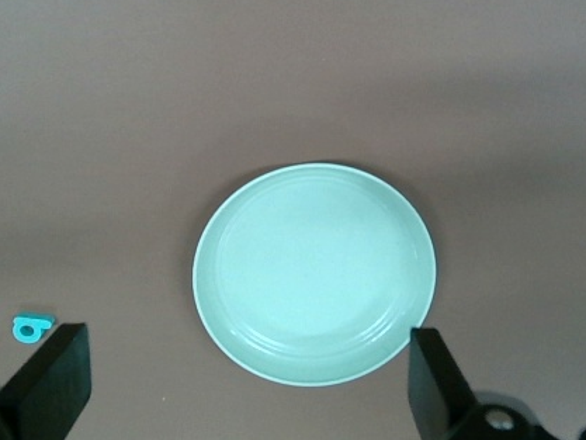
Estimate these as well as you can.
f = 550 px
does the gripper need to shift left to line up with the blue plate near <316, 262>
Write 1 for yes and 0 for no.
Answer:
0
how far till the fingertips are even with the blue plate near <316, 262>
In cm, please.
Answer:
29 cm.
